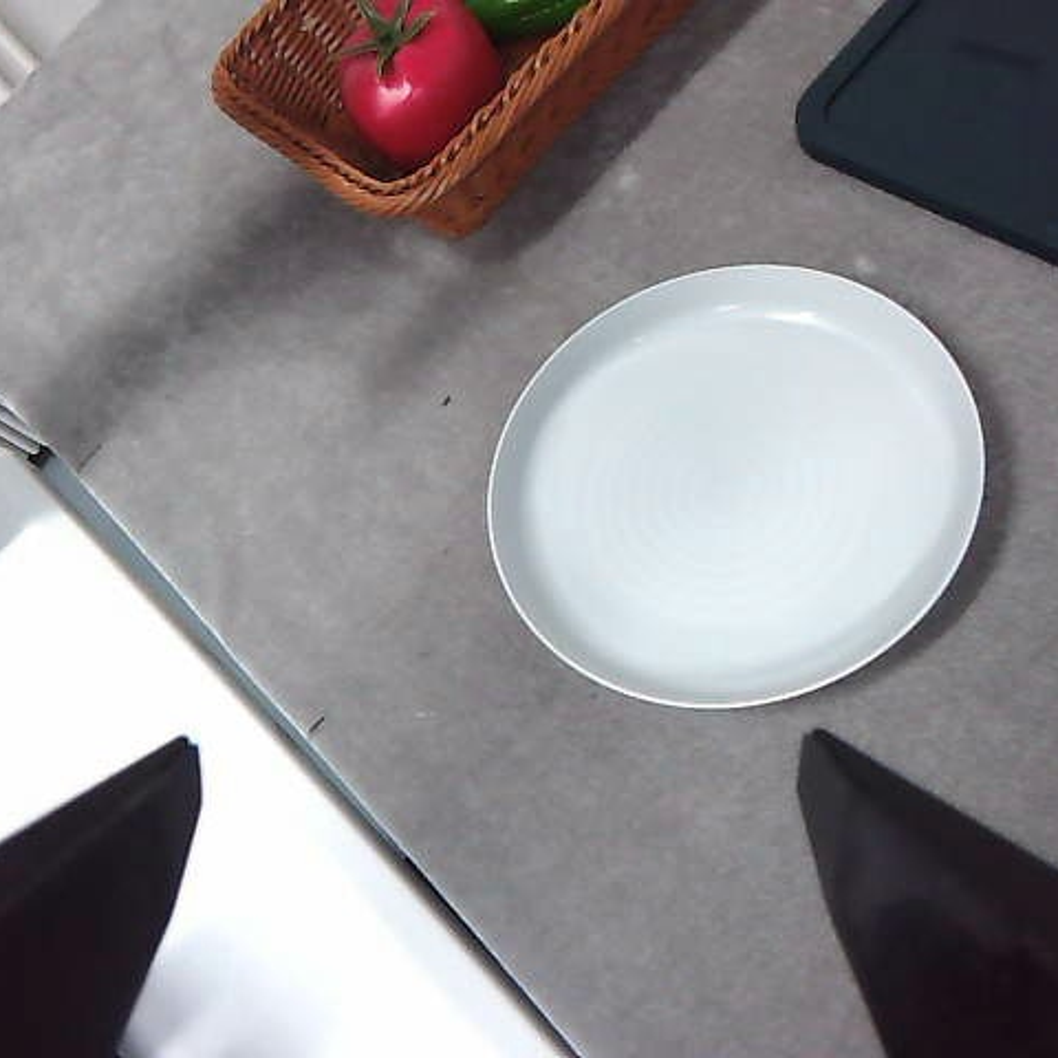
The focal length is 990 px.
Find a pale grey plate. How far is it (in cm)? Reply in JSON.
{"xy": [741, 483], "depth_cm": 38.8}
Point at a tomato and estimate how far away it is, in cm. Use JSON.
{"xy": [419, 80], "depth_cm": 45.2}
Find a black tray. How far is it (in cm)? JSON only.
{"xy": [1012, 111], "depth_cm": 40.6}
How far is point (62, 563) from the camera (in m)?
0.515
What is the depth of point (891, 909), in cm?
9.8
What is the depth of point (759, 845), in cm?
33.8
